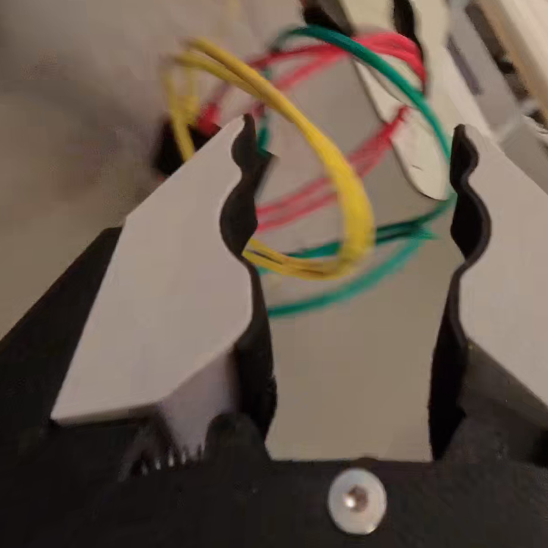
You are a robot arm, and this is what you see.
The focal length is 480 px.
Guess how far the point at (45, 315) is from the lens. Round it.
3 in
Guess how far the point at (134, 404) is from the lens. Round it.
3 in
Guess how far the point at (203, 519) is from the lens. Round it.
2 in
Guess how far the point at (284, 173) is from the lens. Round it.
17 in
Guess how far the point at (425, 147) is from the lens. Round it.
20 in
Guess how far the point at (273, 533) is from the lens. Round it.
2 in
